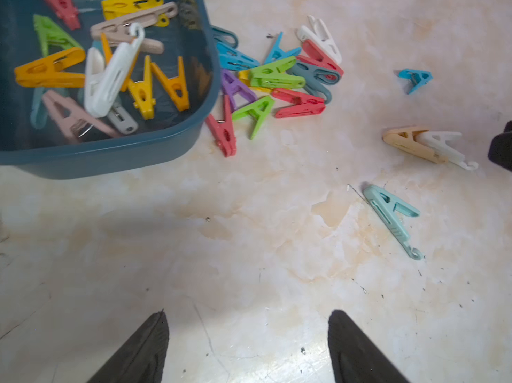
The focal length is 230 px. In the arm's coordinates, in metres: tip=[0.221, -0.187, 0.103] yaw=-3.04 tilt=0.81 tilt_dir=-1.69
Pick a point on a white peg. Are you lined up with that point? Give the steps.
White peg: pixel (445, 149)
Going straight down, the gripper lands at: (217, 304)
Gap right in the image ≈ 0.252 m
Gap up in the image ≈ 0.146 m
Image right, in the arm's axes = (cos(yaw), sin(yaw)) = (cos(-3.04), sin(-3.04)) = (-0.995, -0.101)
Image up, in the arm's axes = (-sin(yaw), cos(yaw)) = (0.101, -0.995)
Move = gap right × image right + gap up × image up = 0.252 × (-0.995, -0.101) + 0.146 × (0.101, -0.995) = (-0.236, -0.171) m
New position = tip + move = (0.221, -0.187) + (-0.236, -0.171) = (-0.015, -0.358) m
Length of the move = √((-0.236)² + (-0.171)²) = 0.291 m
Lined up (within 0.02 m)? 0.291 ≥ 0.02, so no
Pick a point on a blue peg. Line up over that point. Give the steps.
Blue peg: pixel (414, 79)
Going straight down, the gripper lands at: (217, 304)
Gap right in the image ≈ 0.243 m
Gap up in the image ≈ 0.241 m
Image right, in the arm's axes = (cos(yaw), sin(yaw)) = (cos(-3.04), sin(-3.04)) = (-0.995, -0.101)
Image up, in the arm's axes = (-sin(yaw), cos(yaw)) = (0.101, -0.995)
Move = gap right × image right + gap up × image up = 0.243 × (-0.995, -0.101) + 0.241 × (0.101, -0.995) = (-0.217, -0.264) m
New position = tip + move = (0.221, -0.187) + (-0.217, -0.264) = (0.004, -0.451) m
Length of the move = √((-0.217)² + (-0.264)²) = 0.342 m
Lined up before moving (within 0.02 m)? 0.342 ≥ 0.02, so no
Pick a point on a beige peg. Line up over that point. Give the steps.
Beige peg: pixel (408, 143)
Going straight down, the gripper lands at: (217, 304)
Gap right in the image ≈ 0.202 m
Gap up in the image ≈ 0.147 m
Image right, in the arm's axes = (cos(yaw), sin(yaw)) = (cos(-3.04), sin(-3.04)) = (-0.995, -0.101)
Image up, in the arm's axes = (-sin(yaw), cos(yaw)) = (0.101, -0.995)
Move = gap right × image right + gap up × image up = 0.202 × (-0.995, -0.101) + 0.147 × (0.101, -0.995) = (-0.186, -0.167) m
New position = tip + move = (0.221, -0.187) + (-0.186, -0.167) = (0.035, -0.354) m
Length of the move = √((-0.186)² + (-0.167)²) = 0.250 m
Lined up before moving (within 0.02 m)? 0.250 ≥ 0.02, so no
